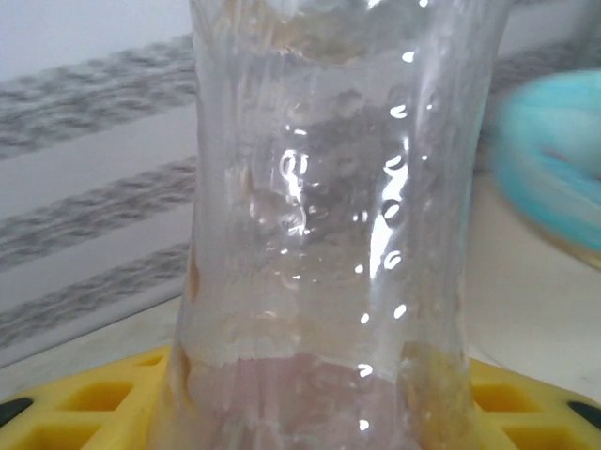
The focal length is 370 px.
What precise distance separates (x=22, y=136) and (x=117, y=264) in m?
0.210

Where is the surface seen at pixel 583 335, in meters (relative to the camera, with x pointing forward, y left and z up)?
(0.363, -0.288, -0.107)

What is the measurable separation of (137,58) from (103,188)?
155 mm

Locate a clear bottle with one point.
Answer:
(319, 234)

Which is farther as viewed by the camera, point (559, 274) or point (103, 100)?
point (103, 100)

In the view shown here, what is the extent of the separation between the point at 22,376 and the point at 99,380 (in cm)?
59.6

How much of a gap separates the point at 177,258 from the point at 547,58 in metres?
0.705

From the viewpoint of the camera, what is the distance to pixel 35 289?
1.545 feet

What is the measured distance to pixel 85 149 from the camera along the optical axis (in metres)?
0.387

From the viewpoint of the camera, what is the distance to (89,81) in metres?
0.347

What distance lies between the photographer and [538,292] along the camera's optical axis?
365mm

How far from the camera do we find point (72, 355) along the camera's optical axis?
535mm

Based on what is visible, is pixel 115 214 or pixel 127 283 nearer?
pixel 115 214

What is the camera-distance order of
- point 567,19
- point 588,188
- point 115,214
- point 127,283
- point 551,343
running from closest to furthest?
point 588,188
point 551,343
point 115,214
point 127,283
point 567,19

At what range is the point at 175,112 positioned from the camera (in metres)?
0.404

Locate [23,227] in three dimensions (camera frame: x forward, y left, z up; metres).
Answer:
(0.411, 0.304, 0.001)

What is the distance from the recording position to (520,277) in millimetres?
381

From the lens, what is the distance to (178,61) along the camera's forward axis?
372 millimetres
